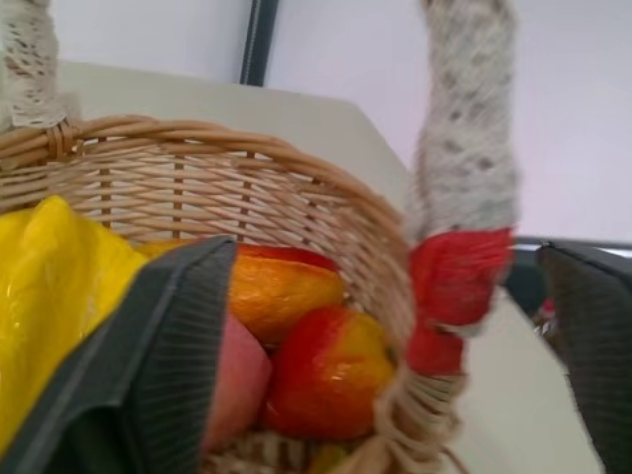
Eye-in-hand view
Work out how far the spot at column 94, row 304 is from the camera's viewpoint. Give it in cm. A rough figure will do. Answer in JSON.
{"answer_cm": 19}
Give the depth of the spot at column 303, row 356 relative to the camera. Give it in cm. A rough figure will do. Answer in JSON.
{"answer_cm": 21}
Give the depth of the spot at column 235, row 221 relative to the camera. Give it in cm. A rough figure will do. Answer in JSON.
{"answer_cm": 28}
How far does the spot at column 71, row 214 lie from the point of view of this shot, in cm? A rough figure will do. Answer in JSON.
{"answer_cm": 20}
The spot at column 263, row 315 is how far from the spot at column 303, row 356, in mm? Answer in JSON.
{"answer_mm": 31}
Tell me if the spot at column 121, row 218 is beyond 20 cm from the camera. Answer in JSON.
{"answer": true}
